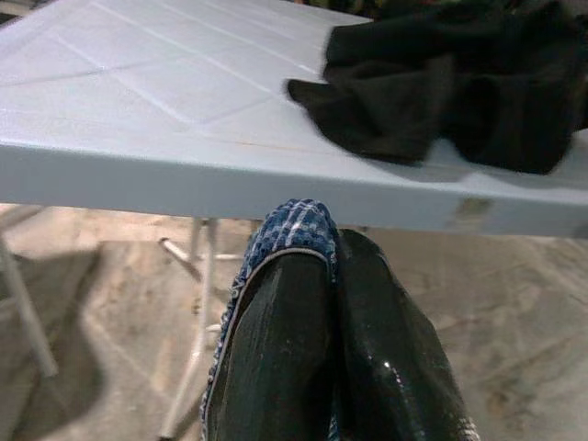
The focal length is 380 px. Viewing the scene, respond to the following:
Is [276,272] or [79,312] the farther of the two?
[79,312]

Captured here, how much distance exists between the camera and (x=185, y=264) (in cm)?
111.5

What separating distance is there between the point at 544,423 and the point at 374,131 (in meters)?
1.082

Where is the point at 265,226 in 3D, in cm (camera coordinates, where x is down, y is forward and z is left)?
(0.1, 9.0, 0.8)

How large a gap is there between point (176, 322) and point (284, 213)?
96.8cm

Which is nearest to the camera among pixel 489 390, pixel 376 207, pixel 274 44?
pixel 376 207

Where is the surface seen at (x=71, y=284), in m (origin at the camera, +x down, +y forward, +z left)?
(0.165, 0.978, 0.596)

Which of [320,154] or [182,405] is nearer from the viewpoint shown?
[320,154]

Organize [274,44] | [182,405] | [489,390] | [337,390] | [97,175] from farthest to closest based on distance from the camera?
1. [489,390]
2. [182,405]
3. [274,44]
4. [97,175]
5. [337,390]

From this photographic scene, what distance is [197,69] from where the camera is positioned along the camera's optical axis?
0.378 meters

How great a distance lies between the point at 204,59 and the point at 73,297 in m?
0.813

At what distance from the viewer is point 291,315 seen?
0.060 m

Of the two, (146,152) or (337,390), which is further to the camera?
(146,152)

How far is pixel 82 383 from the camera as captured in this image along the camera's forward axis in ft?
2.699

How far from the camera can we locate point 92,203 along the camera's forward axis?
22.6cm

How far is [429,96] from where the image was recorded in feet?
0.950

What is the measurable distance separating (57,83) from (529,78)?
14.41 inches

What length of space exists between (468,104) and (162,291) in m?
0.930

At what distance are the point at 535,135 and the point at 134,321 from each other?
3.077 ft

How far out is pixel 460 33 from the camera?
33.2 cm

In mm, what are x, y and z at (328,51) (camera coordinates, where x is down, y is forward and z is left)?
(-192, 424, -34)

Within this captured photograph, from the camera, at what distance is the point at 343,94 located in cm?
31.3

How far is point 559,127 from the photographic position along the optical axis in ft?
1.027
